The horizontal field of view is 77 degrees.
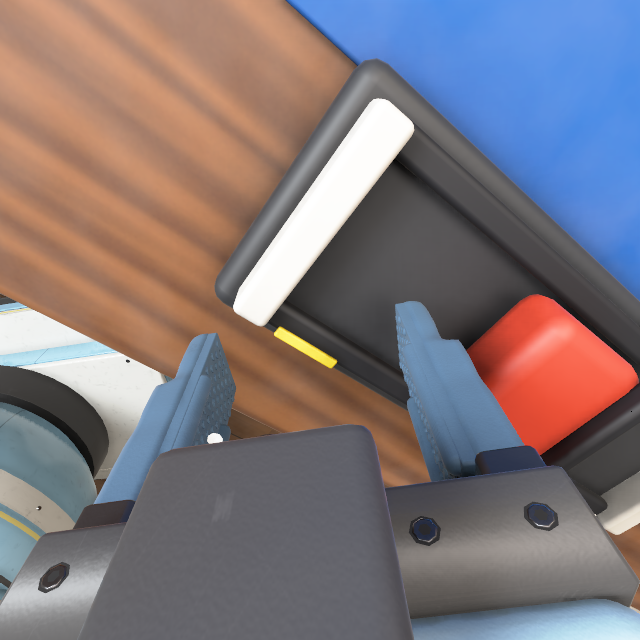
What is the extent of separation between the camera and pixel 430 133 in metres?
0.14

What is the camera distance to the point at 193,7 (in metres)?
0.14

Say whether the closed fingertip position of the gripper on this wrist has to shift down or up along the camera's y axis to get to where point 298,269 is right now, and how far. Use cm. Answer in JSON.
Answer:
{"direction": "up", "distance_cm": 2.9}

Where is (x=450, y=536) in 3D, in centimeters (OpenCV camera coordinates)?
(2.0, 3.3, 6.1)

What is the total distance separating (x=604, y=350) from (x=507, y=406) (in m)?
0.04

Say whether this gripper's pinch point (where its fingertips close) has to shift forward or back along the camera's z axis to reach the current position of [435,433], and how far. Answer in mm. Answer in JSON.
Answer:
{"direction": "back", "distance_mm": 64}

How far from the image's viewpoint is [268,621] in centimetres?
3.5

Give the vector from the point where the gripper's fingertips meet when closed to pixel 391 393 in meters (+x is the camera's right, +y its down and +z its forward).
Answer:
(0.037, 0.023, 0.028)

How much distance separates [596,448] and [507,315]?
0.06 metres

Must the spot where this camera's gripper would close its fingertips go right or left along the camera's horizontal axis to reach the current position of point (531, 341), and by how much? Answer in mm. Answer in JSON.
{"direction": "right", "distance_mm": 78}

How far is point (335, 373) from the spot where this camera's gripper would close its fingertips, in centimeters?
6.8

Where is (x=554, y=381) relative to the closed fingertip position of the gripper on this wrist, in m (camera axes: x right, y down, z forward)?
(0.088, 0.011, -0.013)

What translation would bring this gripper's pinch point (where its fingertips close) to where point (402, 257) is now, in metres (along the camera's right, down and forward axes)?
(0.037, -0.036, 0.003)

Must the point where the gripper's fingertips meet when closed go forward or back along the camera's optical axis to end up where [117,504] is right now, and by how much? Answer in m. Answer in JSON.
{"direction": "back", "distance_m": 0.071}

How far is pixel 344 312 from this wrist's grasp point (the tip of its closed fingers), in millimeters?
25

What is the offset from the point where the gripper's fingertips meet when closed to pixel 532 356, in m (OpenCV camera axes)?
(0.078, 0.002, -0.017)

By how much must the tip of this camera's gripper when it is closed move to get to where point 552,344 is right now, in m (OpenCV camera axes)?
(0.083, -0.003, -0.020)

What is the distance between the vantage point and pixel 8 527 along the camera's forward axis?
591 mm

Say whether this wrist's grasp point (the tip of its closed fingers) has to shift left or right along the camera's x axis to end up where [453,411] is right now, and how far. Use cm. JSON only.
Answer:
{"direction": "right", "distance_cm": 3.6}

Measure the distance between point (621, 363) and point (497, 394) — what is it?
0.05 metres
